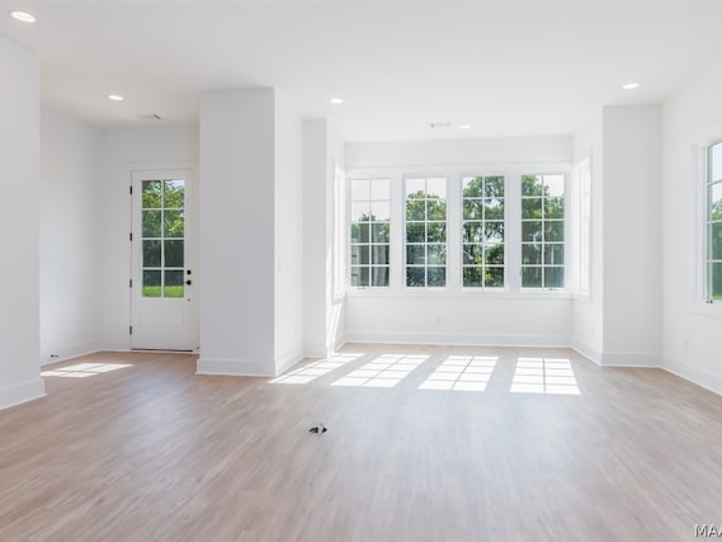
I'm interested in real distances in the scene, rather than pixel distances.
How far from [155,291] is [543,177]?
19.0 ft

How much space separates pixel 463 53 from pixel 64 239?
531cm

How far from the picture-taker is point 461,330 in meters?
6.90

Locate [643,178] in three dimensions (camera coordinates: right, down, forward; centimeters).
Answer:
(330, -108, 535)

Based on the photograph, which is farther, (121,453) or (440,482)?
(121,453)

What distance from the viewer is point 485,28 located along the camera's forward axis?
3575 millimetres

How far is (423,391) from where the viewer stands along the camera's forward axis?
4.35 metres

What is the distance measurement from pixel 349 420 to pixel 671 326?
3889 mm

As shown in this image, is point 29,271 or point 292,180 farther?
point 292,180

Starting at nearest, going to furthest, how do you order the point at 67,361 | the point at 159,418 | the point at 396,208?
the point at 159,418, the point at 67,361, the point at 396,208

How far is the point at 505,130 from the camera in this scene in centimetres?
639

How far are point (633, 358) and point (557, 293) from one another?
5.04ft

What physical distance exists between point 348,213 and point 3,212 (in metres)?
4.31

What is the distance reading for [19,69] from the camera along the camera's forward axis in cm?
405

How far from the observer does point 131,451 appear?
118 inches

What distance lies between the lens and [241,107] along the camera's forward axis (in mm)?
5016

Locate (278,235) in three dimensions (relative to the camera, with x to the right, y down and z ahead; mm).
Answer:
(-893, -386, 5096)

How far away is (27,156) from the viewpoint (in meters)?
4.12

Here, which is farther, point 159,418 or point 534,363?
point 534,363

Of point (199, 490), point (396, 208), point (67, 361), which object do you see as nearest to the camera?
point (199, 490)

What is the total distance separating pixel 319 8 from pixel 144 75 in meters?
2.25

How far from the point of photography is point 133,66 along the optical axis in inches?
175

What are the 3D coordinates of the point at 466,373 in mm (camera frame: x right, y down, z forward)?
(1153, 1122, 5065)
